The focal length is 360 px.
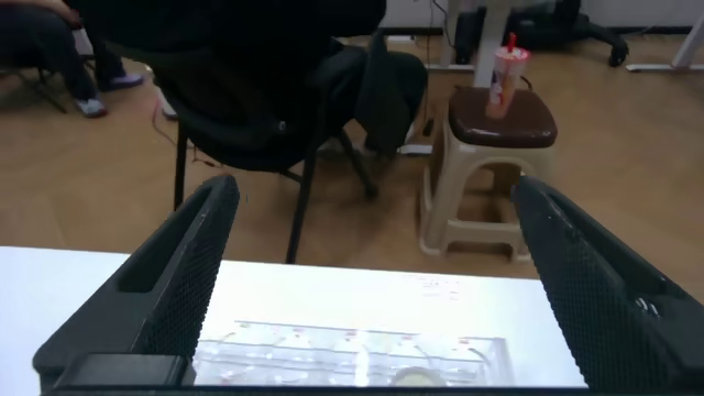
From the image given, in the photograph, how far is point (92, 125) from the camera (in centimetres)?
195.3

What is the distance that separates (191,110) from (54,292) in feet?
2.396

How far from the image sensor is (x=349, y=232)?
1.335 metres

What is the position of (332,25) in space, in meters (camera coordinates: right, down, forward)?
(-0.034, -0.370, 0.748)

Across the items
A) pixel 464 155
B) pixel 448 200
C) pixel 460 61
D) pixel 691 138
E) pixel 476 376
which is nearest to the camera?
pixel 476 376

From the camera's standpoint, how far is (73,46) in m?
1.842

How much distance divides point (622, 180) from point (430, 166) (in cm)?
86.6

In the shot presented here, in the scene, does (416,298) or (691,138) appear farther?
(691,138)

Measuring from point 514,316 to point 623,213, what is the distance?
138.6cm

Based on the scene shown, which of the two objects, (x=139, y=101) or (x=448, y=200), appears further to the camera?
(x=139, y=101)

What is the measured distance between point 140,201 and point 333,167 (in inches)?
32.88

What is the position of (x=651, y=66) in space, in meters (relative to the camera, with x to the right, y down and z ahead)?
(1.883, -0.842, 2.197)

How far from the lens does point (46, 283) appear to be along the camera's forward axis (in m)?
0.358

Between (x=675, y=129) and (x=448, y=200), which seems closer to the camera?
(x=448, y=200)

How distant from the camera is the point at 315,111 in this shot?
90.4cm

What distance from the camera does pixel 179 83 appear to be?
0.897m

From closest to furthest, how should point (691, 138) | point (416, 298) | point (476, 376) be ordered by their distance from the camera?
point (476, 376) < point (416, 298) < point (691, 138)

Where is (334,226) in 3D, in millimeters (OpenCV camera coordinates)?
(-54, 92, 1362)

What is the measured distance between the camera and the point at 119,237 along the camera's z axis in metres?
1.354

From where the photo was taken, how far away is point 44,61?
2174 mm

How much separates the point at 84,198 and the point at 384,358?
1699 millimetres

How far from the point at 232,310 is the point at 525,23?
108.54 inches

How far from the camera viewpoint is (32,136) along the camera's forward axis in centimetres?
188.6
